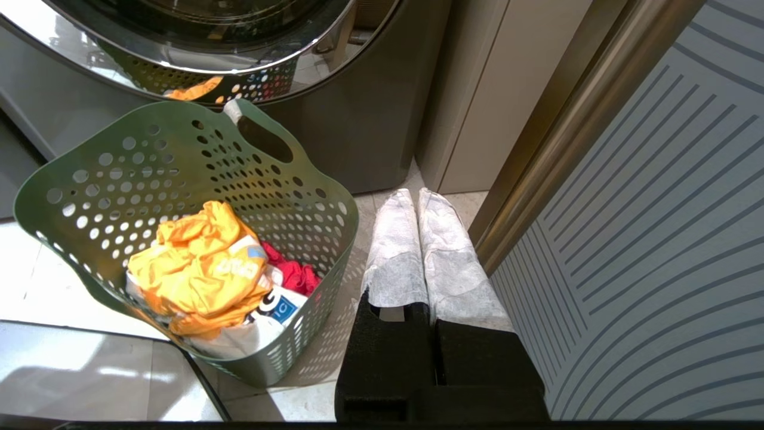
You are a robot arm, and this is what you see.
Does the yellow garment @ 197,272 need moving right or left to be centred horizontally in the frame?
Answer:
Right
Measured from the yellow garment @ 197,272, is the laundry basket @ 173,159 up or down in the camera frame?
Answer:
Up
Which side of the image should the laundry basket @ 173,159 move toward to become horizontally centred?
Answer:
Right
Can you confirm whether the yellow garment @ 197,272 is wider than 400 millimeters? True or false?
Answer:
False
